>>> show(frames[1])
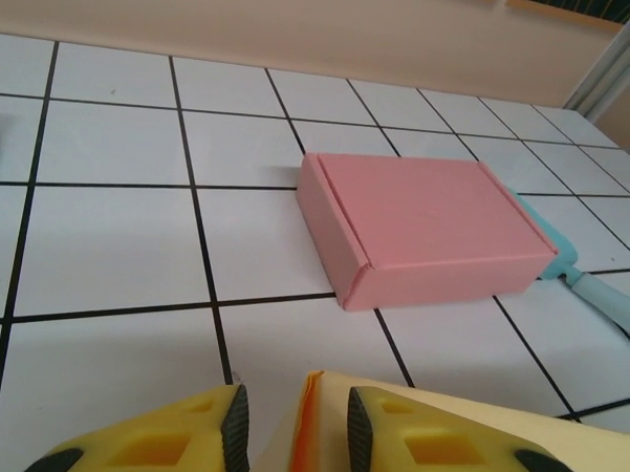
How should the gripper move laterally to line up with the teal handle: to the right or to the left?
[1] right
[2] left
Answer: 1
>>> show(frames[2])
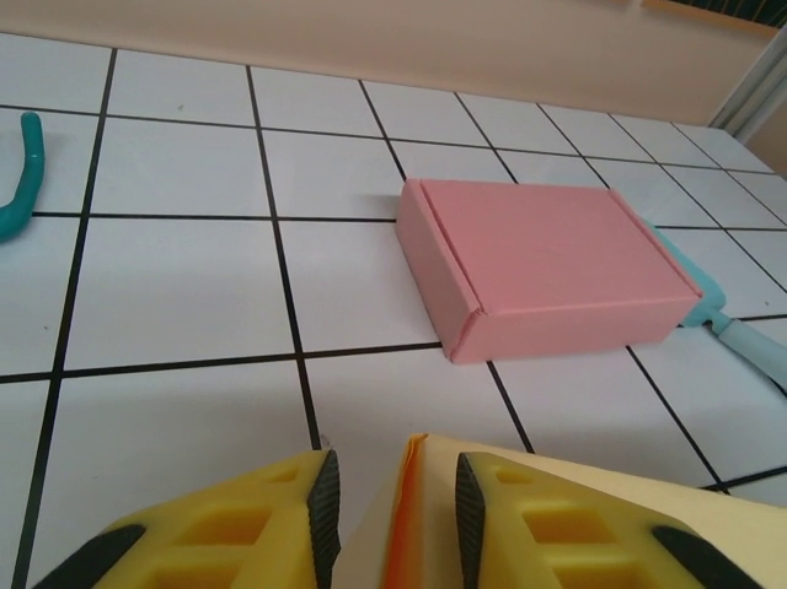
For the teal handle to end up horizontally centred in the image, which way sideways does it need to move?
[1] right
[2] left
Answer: 2
